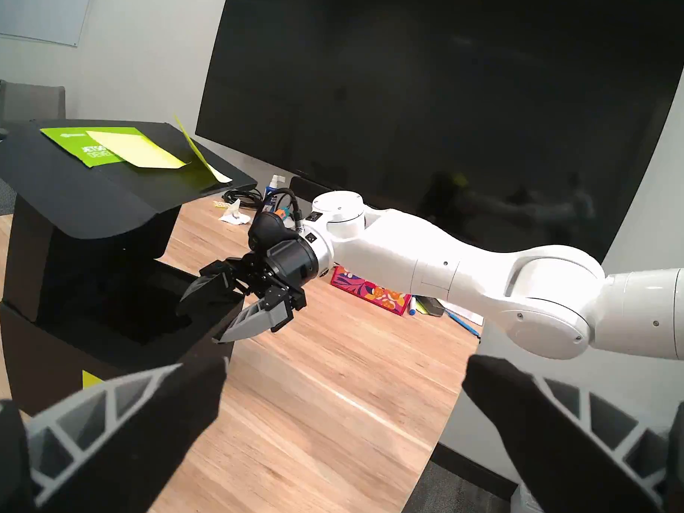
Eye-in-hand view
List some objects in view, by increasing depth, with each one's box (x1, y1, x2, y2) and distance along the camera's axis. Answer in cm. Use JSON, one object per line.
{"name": "green packet", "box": [40, 126, 144, 167], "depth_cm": 28.3}
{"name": "yellow sticky note", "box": [87, 130, 186, 169], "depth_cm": 33.3}

